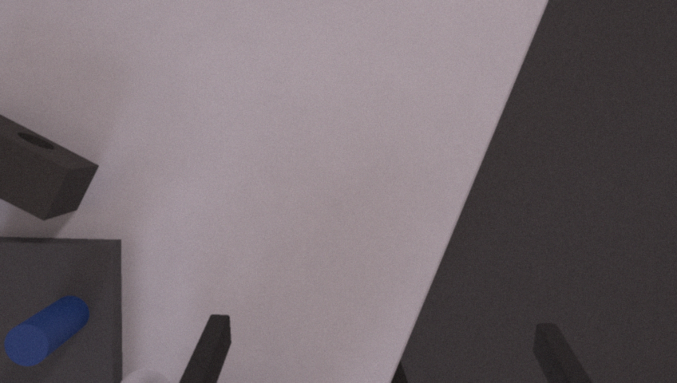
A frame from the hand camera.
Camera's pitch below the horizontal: 84 deg
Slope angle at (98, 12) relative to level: 0 deg
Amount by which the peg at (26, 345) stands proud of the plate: 50 mm
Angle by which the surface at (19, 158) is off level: 0 deg
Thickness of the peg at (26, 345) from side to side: 22 mm
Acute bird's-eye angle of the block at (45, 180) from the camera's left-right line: 28 deg
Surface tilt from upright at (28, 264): 90 deg
